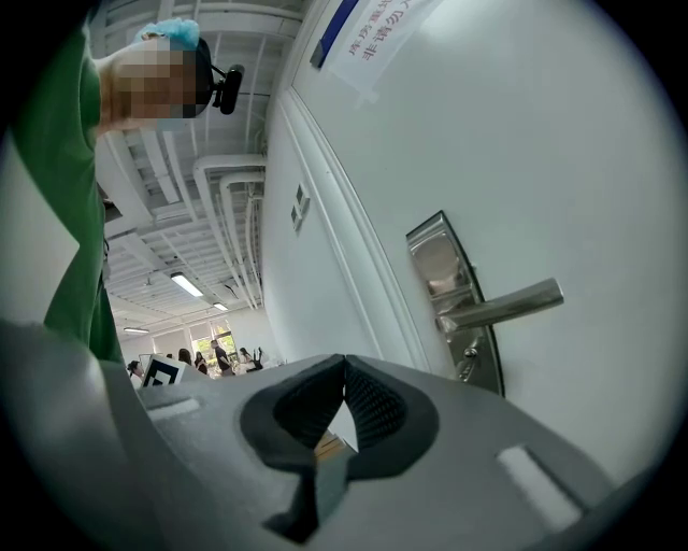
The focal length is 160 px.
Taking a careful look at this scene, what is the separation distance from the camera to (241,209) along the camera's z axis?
1388 millimetres

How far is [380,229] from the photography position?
0.929ft

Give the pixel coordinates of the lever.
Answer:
(503,307)

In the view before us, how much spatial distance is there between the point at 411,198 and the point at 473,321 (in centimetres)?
19.0

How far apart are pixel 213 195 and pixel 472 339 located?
1665 millimetres

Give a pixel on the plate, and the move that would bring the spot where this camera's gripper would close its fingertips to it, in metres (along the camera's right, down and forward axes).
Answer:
[444, 269], offset (0.141, -0.057, 0.091)

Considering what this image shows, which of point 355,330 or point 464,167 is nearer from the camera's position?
point 464,167

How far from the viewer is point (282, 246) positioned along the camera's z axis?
0.931m

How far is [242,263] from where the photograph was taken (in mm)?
2146

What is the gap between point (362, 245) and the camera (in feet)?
1.052

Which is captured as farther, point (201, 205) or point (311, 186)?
point (201, 205)

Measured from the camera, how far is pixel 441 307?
0.210 meters

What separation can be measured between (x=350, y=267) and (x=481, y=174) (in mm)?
286

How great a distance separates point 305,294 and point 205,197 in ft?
3.670

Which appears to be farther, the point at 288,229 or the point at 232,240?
the point at 232,240

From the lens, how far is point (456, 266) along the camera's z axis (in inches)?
7.23

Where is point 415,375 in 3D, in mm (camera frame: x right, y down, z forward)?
(38, 55, 75)

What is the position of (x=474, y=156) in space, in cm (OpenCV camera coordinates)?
(14.7, -13.0, 13.0)

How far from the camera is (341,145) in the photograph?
0.309 metres
